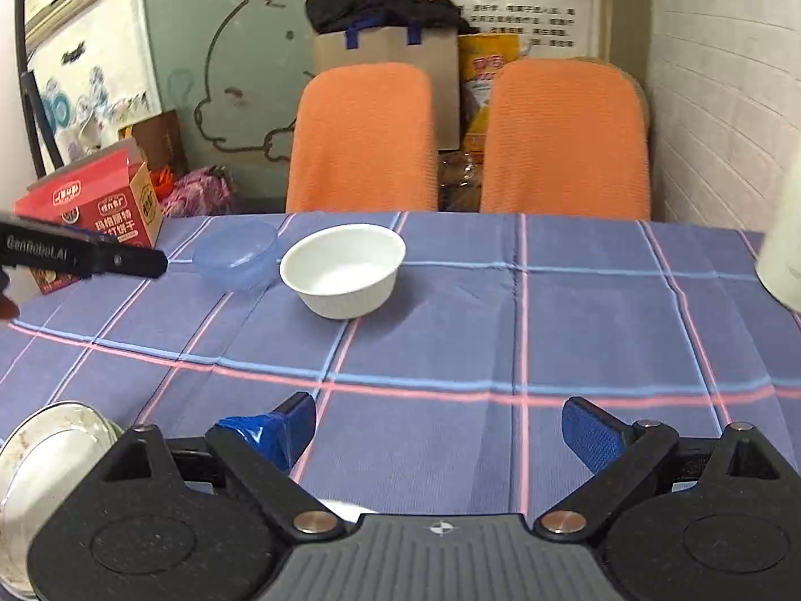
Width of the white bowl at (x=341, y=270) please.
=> ~10.9cm
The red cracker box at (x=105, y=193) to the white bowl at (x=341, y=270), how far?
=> ~38.9cm
